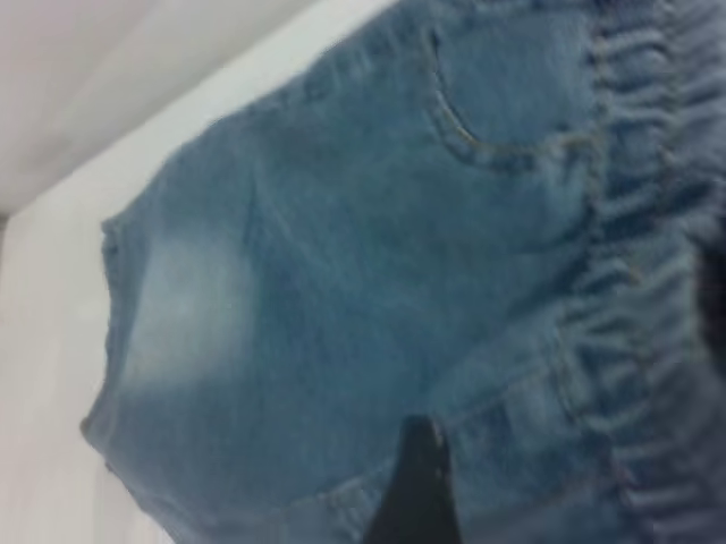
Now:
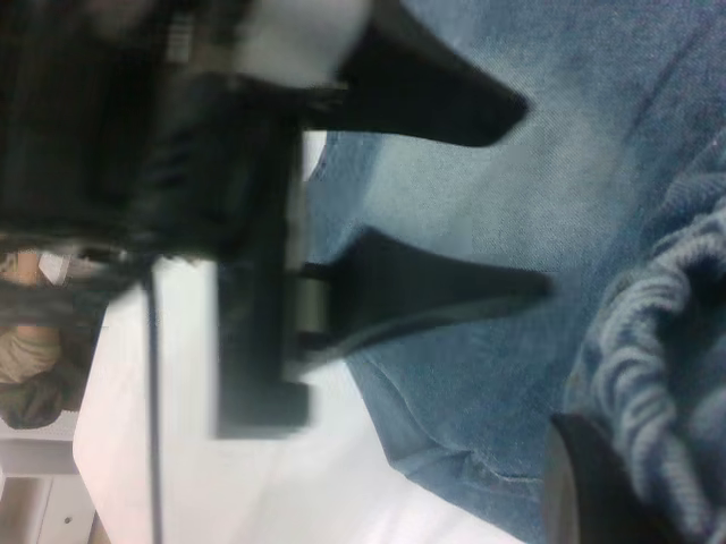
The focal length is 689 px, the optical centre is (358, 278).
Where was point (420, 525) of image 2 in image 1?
out of view
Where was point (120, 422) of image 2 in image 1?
out of view
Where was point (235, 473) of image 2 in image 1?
out of view
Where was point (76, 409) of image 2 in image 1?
out of view
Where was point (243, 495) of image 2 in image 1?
out of view
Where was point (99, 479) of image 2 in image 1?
out of view
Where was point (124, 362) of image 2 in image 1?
out of view
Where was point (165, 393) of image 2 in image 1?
out of view
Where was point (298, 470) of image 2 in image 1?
out of view
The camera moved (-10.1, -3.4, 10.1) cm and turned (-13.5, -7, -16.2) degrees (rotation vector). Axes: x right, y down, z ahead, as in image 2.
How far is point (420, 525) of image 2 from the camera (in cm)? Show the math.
Same point in image 1: out of view, so can't triangulate
Depth: about 34.0 cm
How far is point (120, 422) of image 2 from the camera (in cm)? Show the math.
Same point in image 1: out of view, so can't triangulate
Depth: about 72.6 cm
